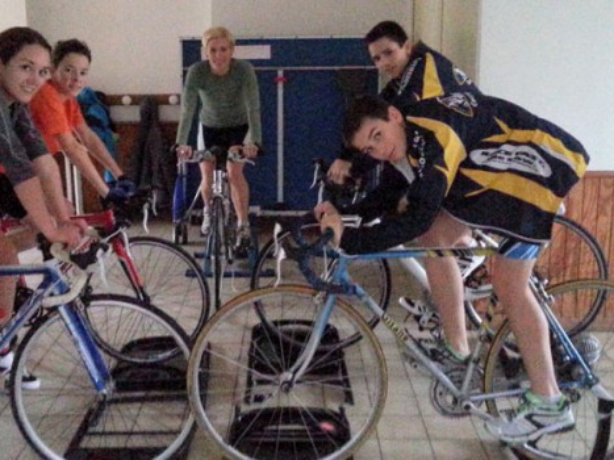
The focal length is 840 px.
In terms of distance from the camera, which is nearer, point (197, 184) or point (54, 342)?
point (54, 342)

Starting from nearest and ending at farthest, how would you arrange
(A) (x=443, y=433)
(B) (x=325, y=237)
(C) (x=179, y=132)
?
1. (B) (x=325, y=237)
2. (A) (x=443, y=433)
3. (C) (x=179, y=132)

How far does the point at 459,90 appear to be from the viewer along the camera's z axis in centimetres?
313

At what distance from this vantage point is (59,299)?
97.9 inches

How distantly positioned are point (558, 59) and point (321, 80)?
8.72 ft

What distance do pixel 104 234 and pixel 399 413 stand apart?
131cm

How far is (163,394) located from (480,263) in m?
1.33

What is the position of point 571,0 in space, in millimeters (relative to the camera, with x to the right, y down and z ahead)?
(1165, -1015, 3794)

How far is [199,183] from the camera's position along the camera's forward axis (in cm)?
644

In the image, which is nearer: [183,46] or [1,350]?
[1,350]

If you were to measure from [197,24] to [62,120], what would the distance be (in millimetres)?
3676

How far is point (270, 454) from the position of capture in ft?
8.99

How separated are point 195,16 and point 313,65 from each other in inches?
50.5

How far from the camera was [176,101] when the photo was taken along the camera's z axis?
6.86 metres

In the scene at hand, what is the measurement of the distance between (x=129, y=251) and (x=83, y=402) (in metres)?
0.63

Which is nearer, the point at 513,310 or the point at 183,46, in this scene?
the point at 513,310

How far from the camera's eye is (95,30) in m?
6.85

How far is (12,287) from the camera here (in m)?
2.78

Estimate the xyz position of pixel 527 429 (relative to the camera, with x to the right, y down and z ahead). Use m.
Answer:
(0.68, 0.62, 2.65)

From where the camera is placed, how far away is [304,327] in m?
3.09

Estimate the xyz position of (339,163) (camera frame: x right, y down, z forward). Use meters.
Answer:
(0.14, -0.28, 3.60)

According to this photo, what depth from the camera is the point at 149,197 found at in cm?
351

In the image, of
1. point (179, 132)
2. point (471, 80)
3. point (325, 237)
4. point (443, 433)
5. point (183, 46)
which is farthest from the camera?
point (183, 46)
